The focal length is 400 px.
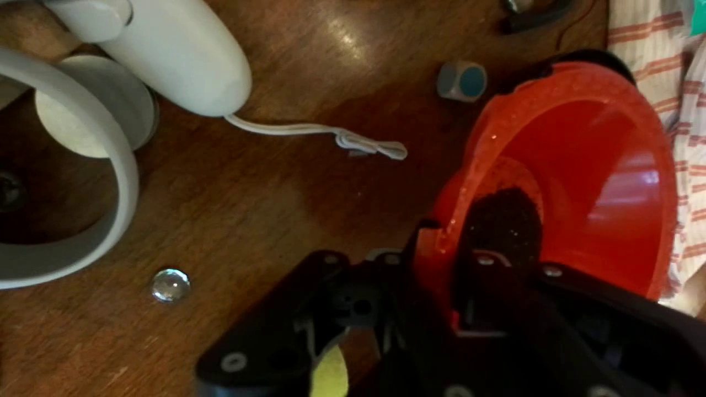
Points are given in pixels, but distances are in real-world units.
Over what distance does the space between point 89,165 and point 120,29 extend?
7.1 cm

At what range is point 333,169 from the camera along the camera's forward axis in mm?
224

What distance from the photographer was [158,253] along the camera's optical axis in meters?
0.205

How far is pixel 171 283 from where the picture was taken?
21.1 cm

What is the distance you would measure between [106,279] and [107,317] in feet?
0.070

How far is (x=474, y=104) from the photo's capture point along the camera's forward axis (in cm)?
24.1

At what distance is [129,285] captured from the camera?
20.5 centimetres

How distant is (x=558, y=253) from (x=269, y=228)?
15.1 cm

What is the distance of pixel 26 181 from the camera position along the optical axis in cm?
17.6

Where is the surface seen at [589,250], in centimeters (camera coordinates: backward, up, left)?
(-19.8, -2.5, -11.4)

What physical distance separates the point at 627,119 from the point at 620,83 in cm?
1.6

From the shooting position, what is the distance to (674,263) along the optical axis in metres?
0.327

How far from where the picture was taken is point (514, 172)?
195 millimetres

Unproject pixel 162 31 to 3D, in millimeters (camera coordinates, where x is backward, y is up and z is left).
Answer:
(-151, 63, 72)

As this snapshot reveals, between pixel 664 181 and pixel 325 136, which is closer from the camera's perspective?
pixel 664 181

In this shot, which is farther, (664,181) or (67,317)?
(67,317)
